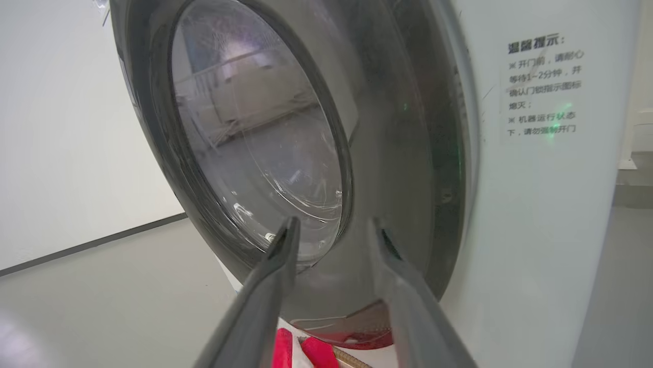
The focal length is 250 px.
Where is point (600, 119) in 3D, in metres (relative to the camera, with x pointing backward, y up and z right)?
(-0.113, 0.042, 0.134)

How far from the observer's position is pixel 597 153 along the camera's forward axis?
0.393 feet

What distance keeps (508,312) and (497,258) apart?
2.09 inches

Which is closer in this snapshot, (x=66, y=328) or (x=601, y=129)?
(x=601, y=129)

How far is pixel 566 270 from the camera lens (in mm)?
155

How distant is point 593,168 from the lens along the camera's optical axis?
12.4 cm

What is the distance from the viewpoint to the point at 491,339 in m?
0.22

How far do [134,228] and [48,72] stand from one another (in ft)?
2.95

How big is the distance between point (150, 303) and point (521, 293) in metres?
1.18

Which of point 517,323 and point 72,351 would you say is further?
point 72,351

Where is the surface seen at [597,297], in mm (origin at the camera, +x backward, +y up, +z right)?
(-150, -58, 174)

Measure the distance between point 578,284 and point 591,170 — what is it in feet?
0.26

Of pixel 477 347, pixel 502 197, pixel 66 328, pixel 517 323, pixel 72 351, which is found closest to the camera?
pixel 502 197

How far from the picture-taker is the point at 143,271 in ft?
3.92

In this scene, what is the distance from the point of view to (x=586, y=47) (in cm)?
10.5

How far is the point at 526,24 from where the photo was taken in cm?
11.4

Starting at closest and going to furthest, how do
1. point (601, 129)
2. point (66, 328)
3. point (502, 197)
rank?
point (601, 129)
point (502, 197)
point (66, 328)

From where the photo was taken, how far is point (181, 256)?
1.23 m

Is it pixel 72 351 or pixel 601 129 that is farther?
pixel 72 351

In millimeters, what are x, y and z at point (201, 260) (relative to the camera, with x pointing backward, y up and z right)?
(-1145, -253, -569)

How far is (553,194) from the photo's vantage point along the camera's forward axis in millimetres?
141

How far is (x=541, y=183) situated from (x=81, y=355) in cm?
126.4

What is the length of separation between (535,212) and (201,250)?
1326mm
